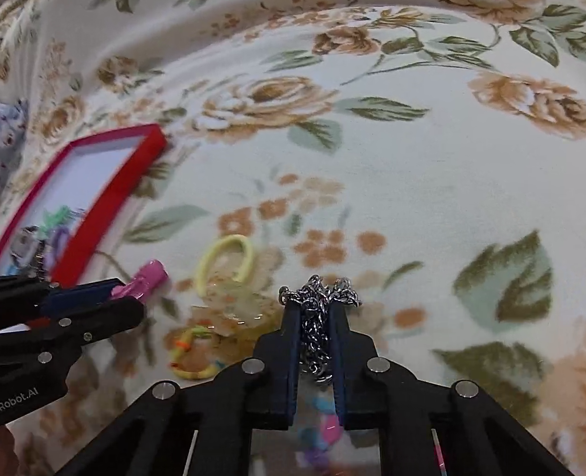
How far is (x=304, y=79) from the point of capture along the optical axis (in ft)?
0.87

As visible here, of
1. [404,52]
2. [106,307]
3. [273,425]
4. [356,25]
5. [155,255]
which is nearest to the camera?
[273,425]

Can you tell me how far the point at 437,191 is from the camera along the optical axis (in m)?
0.15

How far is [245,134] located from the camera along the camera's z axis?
0.23m

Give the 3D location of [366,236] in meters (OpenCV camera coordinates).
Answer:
(0.038, -0.001, 0.148)

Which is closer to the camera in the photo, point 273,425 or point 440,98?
point 273,425

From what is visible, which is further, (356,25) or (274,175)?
(356,25)

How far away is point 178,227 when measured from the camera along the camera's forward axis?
0.635ft

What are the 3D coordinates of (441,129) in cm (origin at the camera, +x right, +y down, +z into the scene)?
(10.6, -7.9, 18.1)

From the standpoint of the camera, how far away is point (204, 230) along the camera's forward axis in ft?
0.60

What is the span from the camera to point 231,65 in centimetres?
34.2

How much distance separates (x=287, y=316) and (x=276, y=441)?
0.05m

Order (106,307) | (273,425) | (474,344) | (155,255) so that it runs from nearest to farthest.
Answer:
(273,425), (474,344), (106,307), (155,255)

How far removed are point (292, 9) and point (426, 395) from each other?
1.652 ft

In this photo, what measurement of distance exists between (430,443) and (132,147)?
0.36 meters

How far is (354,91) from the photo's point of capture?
0.762 ft

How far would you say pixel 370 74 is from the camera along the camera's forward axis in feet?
0.81

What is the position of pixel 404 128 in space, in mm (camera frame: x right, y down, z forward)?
(80, -79, 189)

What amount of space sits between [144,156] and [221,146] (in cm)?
9.1

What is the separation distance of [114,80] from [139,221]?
441mm

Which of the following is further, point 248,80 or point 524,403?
point 248,80

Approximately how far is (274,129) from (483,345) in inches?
8.16

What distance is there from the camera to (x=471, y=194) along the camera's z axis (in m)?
0.14
